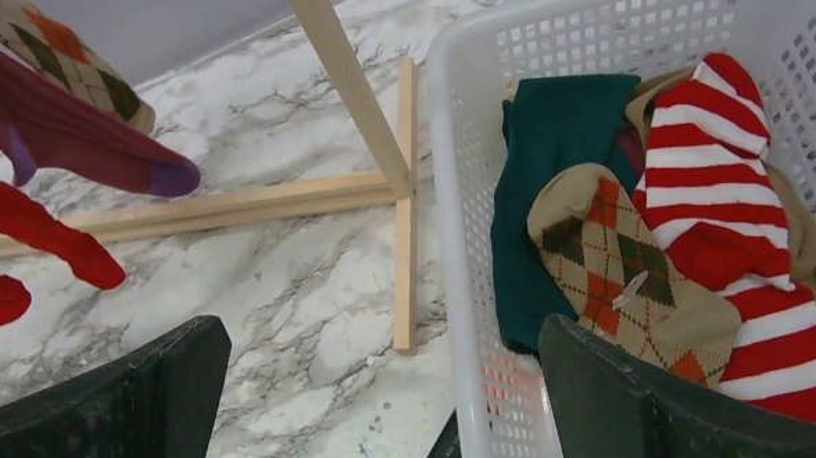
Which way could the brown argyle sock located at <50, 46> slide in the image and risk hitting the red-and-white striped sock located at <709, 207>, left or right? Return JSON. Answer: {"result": "right"}
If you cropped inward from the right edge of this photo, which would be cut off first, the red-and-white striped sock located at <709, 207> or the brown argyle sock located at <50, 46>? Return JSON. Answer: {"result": "the red-and-white striped sock"}
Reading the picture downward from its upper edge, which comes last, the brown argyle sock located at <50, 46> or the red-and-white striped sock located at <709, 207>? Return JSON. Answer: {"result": "the red-and-white striped sock"}
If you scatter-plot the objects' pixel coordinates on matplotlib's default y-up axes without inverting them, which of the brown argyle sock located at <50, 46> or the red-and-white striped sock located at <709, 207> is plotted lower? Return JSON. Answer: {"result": "the brown argyle sock"}
